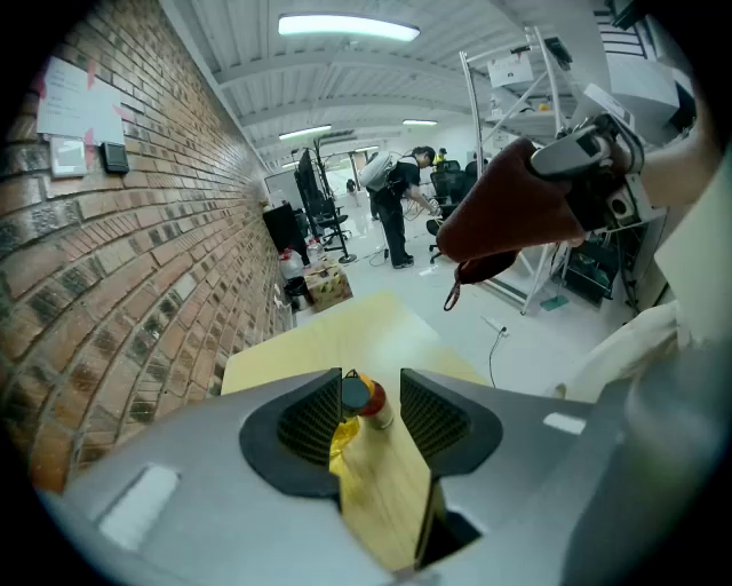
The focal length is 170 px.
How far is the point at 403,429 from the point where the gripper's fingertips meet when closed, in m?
0.248

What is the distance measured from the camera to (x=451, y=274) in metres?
1.824

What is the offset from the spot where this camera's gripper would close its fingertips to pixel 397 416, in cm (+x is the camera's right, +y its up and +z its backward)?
(4.6, -18.3, -16.1)

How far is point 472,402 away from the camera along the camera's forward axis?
0.062 meters

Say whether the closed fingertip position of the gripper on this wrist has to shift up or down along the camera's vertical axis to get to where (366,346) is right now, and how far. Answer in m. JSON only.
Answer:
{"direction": "down", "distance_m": 0.094}

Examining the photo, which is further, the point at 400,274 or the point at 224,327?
the point at 400,274

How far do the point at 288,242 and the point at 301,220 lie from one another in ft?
3.712

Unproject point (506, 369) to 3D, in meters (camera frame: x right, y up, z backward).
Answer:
(0.901, -0.534, -0.888)

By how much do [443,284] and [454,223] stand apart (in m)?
1.711

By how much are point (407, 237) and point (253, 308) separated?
264.0 cm

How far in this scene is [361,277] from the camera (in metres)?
2.125

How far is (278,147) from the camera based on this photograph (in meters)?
3.053

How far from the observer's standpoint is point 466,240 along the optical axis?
0.145m

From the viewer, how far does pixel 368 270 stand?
7.349 ft

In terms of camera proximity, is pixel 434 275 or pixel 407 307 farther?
pixel 434 275

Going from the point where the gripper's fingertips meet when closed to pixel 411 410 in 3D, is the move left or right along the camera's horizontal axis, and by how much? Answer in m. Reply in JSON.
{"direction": "right", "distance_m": 0.020}

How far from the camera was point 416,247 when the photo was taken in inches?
99.37

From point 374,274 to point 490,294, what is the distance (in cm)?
130.6

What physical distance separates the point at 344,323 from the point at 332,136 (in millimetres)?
4783

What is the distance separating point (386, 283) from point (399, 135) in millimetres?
4283

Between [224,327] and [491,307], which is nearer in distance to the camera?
[224,327]

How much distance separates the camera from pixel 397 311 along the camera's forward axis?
1.625 feet

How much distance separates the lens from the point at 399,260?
82.59 inches

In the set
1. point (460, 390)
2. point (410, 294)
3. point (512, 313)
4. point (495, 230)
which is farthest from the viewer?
point (410, 294)

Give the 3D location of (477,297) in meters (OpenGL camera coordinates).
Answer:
(1.027, -0.089, -1.463)

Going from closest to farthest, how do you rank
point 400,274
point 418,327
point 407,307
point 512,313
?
point 418,327 → point 407,307 → point 512,313 → point 400,274

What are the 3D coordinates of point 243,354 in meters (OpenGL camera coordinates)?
(-0.408, -0.218, -0.471)
